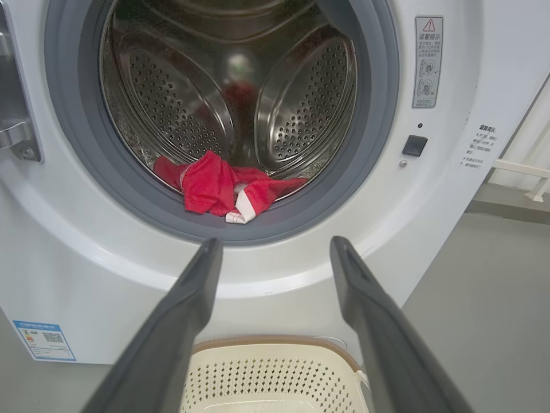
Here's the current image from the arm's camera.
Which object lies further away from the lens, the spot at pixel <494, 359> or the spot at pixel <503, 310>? It would be the spot at pixel <503, 310>.
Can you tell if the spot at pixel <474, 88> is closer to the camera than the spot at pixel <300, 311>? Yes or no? yes
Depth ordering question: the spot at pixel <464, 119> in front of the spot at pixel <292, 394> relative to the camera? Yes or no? yes
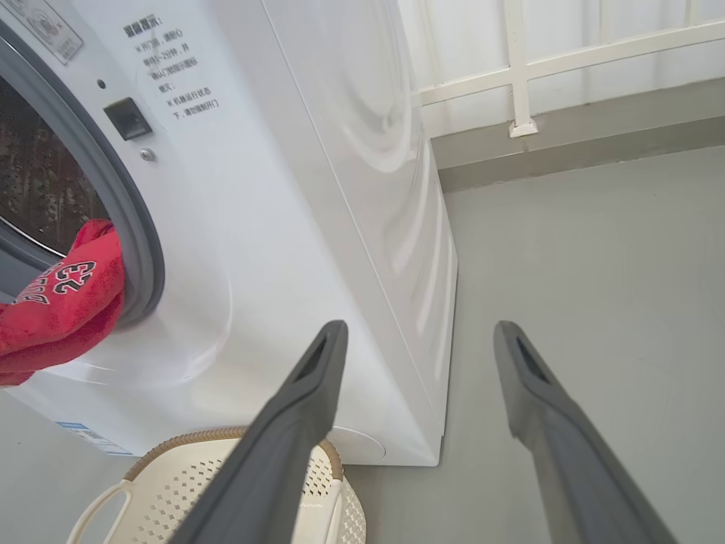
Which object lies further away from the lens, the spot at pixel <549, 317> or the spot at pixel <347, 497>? It would be the spot at pixel <549, 317>.
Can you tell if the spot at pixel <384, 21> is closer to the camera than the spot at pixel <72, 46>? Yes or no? no
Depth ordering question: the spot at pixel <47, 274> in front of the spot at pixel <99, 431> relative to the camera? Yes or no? yes
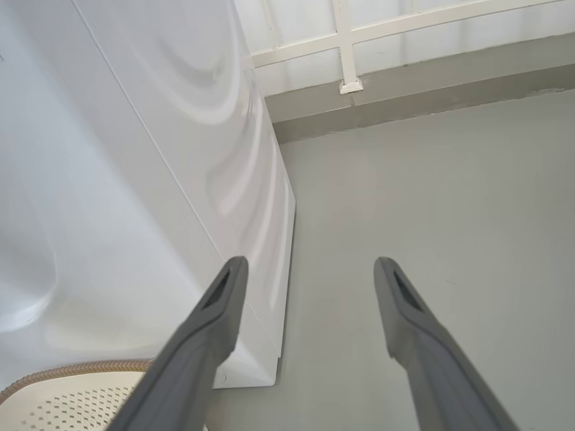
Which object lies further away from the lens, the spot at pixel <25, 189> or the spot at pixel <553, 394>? It would be the spot at pixel <553, 394>.
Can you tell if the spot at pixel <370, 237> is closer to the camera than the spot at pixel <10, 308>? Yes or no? no
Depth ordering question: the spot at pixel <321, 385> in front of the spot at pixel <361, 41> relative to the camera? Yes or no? yes
